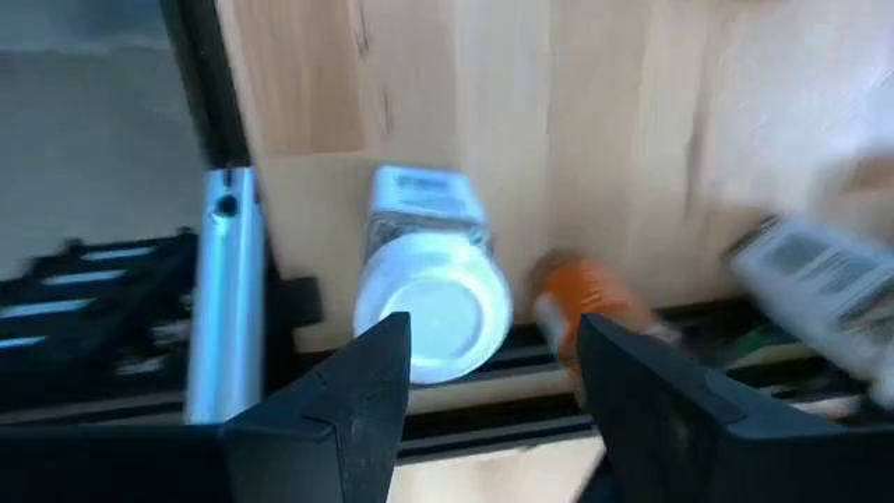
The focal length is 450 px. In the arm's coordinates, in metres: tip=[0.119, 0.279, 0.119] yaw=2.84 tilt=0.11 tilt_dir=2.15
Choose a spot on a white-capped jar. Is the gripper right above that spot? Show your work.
White-capped jar: pixel (430, 299)
Spot straight below the gripper: (486, 286)
Gap right in the image: about -0.015 m
Gap up in the image: about -0.005 m
Image right, in the arm's axes = (cos(yaw), sin(yaw)) = (cos(2.84), sin(2.84)) = (-0.955, 0.297)
Image up, in the arm's axes = (-sin(yaw), cos(yaw)) = (-0.297, -0.955)
Move = gap right * image right + gap up * image up = -0.015 * (-0.955, 0.297) + (-0.005) * (-0.297, -0.955) = (0.016, 0.000) m
Target = tip + move = (0.119, 0.279) + (0.016, 0.000) = (0.135, 0.279) m
Distance to move = sqrt(0.016^2 + 0.000^2) = 0.016 m
Lined up (within 0.02 m)? 0.016 < 0.02, so yes
